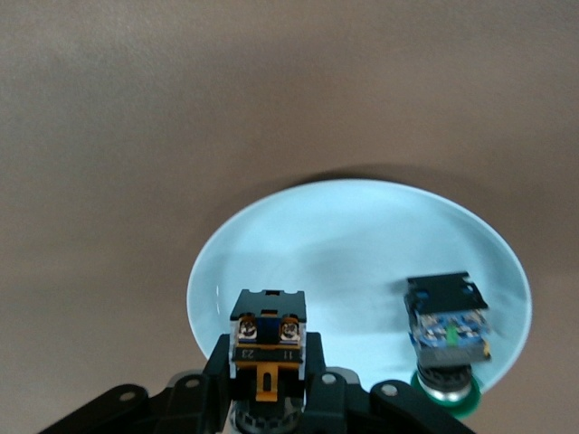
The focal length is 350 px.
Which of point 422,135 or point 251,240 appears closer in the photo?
point 422,135

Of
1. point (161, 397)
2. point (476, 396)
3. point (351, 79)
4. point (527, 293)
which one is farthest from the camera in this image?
point (476, 396)

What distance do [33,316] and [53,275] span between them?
5.1 centimetres

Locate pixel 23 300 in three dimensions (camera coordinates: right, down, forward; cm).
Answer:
(-18.7, 5.5, 24.1)

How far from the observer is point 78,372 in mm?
277

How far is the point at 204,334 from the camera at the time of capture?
215mm

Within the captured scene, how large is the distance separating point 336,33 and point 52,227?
0.626 feet

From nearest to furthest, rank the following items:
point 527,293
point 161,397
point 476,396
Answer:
point 161,397 → point 527,293 → point 476,396

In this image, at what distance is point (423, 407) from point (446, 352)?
91 mm

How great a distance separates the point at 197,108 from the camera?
0.532ft

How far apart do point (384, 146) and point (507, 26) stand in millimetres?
63

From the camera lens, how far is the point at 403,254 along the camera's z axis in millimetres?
188

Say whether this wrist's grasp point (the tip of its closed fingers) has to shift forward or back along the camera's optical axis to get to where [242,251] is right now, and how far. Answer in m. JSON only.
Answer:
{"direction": "forward", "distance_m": 0.033}

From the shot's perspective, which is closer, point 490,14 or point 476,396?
point 490,14

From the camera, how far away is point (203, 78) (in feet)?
0.509

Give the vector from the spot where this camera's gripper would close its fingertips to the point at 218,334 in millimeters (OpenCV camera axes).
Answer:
(-37, 10, 58)

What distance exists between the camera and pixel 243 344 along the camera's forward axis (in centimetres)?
12.5

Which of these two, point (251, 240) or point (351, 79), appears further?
point (251, 240)

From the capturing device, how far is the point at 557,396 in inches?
9.10

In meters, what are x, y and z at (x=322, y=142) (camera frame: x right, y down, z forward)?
(0.014, -0.037, 0.164)

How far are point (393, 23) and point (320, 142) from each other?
0.056 m

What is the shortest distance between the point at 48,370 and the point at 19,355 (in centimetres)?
2.4

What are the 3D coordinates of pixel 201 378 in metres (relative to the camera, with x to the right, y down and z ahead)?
(-0.031, 0.054, 0.119)

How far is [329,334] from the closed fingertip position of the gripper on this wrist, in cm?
6.8

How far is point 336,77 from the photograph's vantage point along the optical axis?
0.149 metres

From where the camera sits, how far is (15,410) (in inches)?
12.45

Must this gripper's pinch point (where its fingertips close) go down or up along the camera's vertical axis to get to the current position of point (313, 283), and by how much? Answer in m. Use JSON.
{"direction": "up", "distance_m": 0.026}
